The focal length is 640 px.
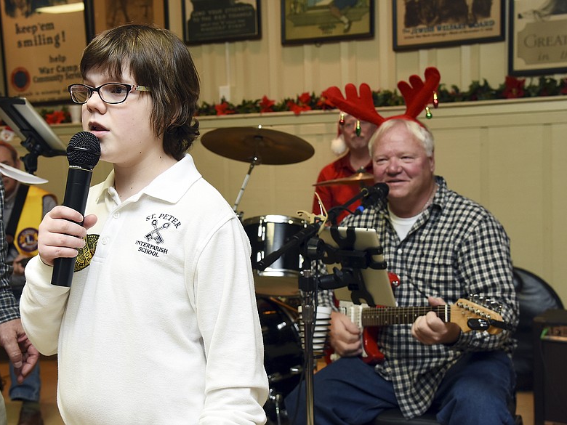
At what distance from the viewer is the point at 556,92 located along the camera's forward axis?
4.02 metres

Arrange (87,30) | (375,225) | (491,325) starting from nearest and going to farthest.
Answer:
(491,325)
(375,225)
(87,30)

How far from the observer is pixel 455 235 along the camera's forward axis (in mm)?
2483

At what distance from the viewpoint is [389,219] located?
2.71 meters

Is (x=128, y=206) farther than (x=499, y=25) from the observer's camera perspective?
No

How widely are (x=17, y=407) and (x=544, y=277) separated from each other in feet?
10.7

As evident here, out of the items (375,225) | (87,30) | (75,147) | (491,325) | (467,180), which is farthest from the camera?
(87,30)

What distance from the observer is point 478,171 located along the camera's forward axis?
4165mm

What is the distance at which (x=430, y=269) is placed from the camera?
250 centimetres

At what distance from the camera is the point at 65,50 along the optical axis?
17.9ft

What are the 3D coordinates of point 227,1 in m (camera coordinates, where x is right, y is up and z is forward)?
(-0.43, 1.62, 4.90)

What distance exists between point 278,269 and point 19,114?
51.3 inches

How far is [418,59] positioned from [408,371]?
2.70m

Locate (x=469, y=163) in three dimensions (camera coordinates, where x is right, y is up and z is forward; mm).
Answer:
(1217, 324, 4184)

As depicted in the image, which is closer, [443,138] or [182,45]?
[182,45]

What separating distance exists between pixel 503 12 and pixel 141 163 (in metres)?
3.69

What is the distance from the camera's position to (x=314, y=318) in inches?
84.4

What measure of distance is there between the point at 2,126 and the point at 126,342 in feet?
16.0

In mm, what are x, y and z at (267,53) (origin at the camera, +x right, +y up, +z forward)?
(-126, 1224, 4906)

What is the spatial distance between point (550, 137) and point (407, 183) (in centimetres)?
182

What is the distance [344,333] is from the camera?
256cm

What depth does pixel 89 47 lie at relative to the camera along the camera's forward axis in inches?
45.2
